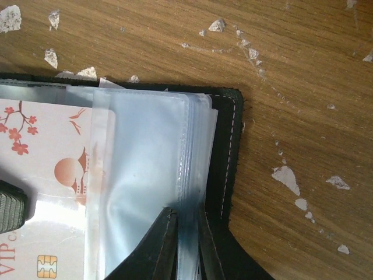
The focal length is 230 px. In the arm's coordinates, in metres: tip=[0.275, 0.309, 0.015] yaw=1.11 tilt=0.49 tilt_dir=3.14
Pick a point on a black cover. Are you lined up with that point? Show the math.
Black cover: pixel (224, 146)
Spot straight below the gripper: (188, 219)
Offset right in the picture ≈ 0.015 m
Offset up in the picture ≈ 0.030 m
Picture right, in the arm's axes = (cos(yaw), sin(yaw)) = (cos(1.11), sin(1.11)) = (0.445, 0.896)
Picture up, in the arm's axes = (-sin(yaw), cos(yaw)) = (-0.896, 0.445)
Move = offset right × picture right + offset up × picture up = 0.015 × (0.445, 0.896) + 0.030 × (-0.896, 0.445) = (-0.020, 0.027) m
New position = tip + move = (0.275, 0.309) + (-0.020, 0.027) = (0.255, 0.336) m
Distance to move = √((-0.020)² + 0.027²) = 0.034 m
Lined up (within 0.02 m)? 0.034 ≥ 0.02, so no
